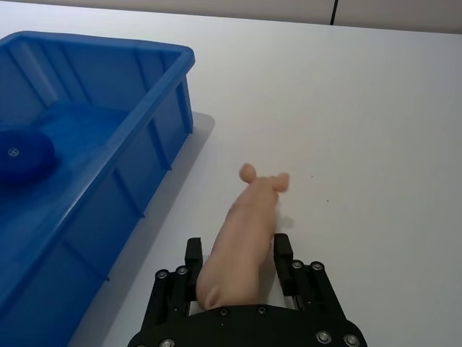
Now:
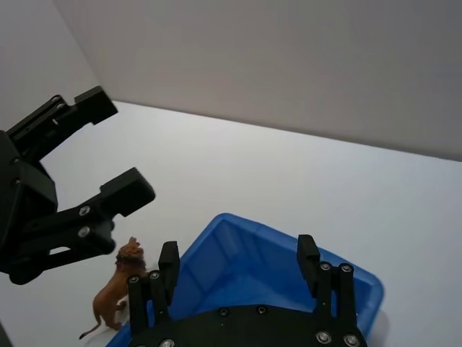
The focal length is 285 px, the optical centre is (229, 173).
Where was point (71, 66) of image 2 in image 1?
out of view
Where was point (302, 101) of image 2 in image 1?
out of view
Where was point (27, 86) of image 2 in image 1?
out of view
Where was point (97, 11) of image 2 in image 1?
out of view
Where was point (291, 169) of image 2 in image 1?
[125, 36]
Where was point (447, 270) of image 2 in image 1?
[263, 82]
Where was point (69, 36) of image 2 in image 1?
out of view
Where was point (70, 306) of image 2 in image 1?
out of view
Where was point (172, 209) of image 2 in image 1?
out of view
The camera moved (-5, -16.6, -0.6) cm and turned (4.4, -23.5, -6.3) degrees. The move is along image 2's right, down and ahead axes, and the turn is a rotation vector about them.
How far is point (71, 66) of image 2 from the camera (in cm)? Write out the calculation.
In image 1: out of view, so can't triangulate
Estimated depth ~ 77.6 cm
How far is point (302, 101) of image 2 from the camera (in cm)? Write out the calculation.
In image 1: out of view, so can't triangulate
Estimated depth ~ 48.0 cm
